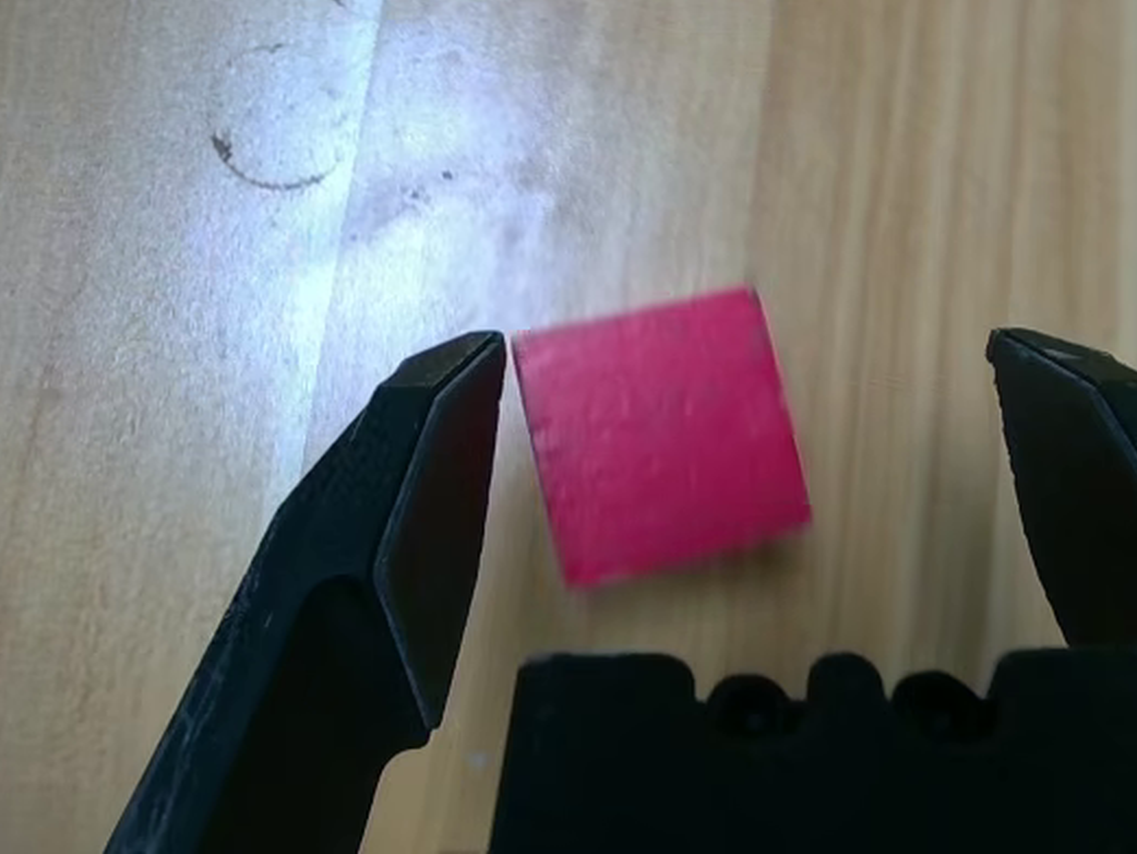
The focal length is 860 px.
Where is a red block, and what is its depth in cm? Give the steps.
Location: (660, 435)
Endpoints: (635, 310), (690, 567)
Size in the image = √((690 - 635)² + (567 - 310)²) = 263 px
True size ≈ 3.7 cm
Distance = focal length × true size / size in the image = 860 × 3.7 / 263 = 12.1 cm
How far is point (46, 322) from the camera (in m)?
0.152
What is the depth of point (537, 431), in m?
0.122
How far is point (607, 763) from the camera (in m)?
0.056
